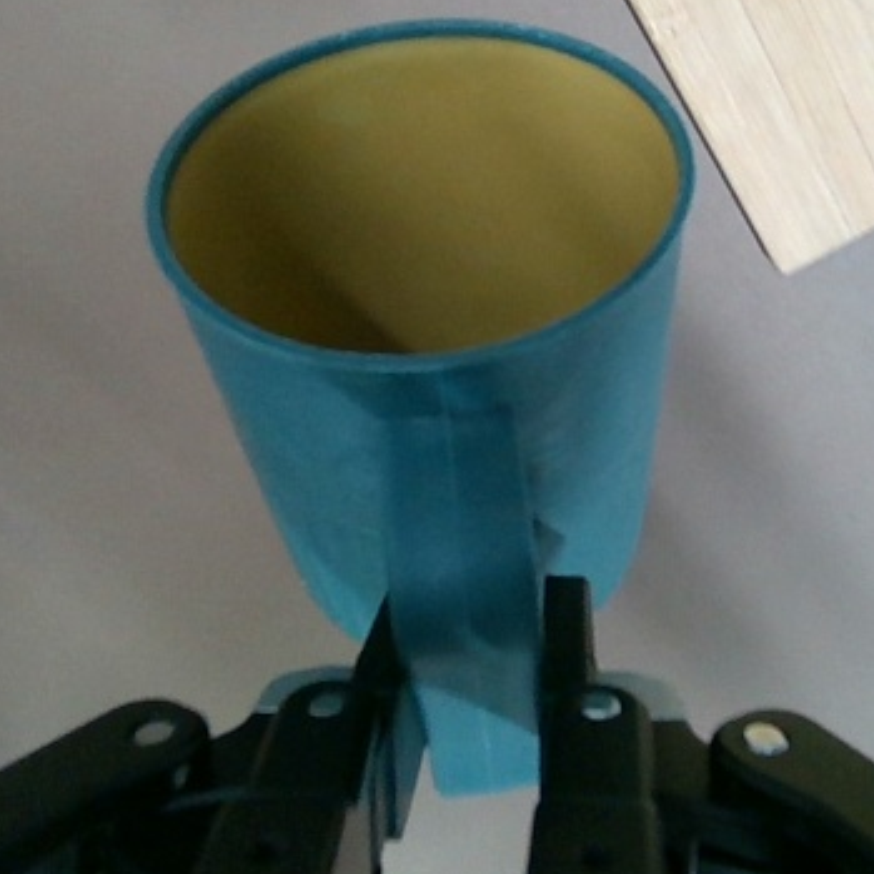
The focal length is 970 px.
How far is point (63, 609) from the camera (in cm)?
57.7
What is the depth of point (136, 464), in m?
0.533
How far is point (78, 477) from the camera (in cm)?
53.3
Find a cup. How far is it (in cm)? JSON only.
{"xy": [421, 369], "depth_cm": 12.1}
